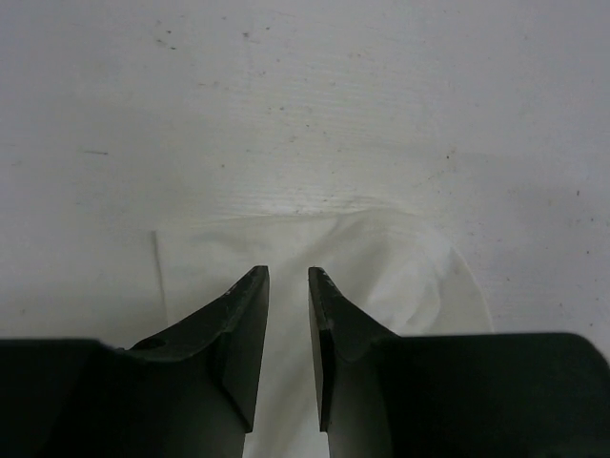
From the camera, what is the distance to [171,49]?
0.610ft

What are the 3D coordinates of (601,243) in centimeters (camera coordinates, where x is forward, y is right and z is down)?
(24.7, 20.5, 0.6)

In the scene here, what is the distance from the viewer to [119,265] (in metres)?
0.168

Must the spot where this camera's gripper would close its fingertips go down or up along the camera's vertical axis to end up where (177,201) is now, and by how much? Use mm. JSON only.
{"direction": "up", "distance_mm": 32}

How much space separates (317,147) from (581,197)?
18.8cm

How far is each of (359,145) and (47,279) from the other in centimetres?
16.6

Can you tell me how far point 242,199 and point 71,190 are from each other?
0.253 ft

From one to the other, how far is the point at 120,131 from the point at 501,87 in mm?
232

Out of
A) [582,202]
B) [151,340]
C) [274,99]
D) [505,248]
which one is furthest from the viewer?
[582,202]

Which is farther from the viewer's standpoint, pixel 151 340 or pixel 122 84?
pixel 122 84

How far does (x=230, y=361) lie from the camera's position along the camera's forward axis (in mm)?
82

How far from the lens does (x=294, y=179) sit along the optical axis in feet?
0.640

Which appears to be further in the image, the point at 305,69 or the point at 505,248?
the point at 505,248

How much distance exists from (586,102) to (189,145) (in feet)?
0.894

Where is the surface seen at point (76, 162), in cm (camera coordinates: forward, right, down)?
(16.9, -10.1, -3.3)

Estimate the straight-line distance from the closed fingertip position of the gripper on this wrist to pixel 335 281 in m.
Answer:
0.052

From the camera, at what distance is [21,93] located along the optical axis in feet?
0.544

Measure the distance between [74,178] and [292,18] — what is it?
142 millimetres

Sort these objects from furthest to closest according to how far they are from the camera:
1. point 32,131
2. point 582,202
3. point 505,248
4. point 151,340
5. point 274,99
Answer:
point 582,202 → point 505,248 → point 274,99 → point 32,131 → point 151,340

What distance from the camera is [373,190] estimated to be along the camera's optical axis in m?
0.206

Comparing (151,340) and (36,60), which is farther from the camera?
(36,60)

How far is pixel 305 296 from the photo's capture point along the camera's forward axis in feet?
0.622

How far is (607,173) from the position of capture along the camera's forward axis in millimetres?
256

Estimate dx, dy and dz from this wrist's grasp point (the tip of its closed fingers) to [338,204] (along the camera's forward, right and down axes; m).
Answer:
(0.051, 0.027, -0.032)

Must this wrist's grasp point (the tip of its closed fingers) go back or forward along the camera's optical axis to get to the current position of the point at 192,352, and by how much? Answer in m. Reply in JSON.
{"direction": "back", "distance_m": 0.085}

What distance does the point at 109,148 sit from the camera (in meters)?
0.173

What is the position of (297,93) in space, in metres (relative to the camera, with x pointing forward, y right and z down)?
(0.201, 0.000, -0.076)
